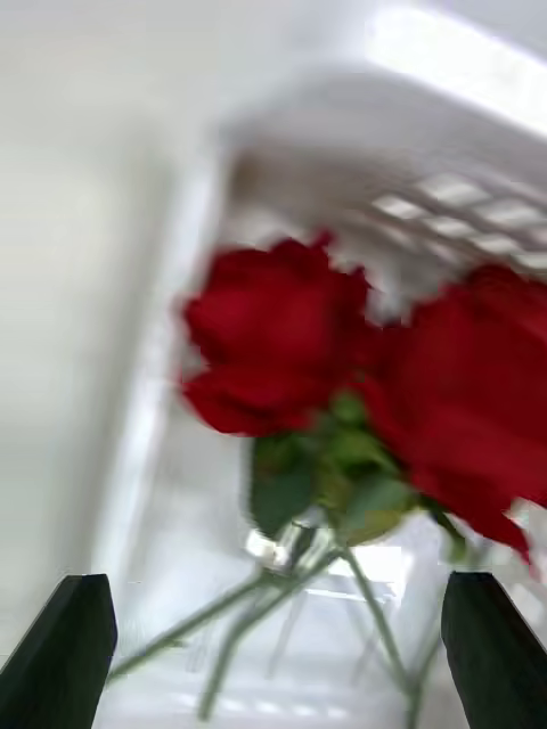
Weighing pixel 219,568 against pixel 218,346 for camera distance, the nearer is pixel 218,346.
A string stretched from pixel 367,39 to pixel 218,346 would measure 0.096 m.
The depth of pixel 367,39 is 0.105 m.
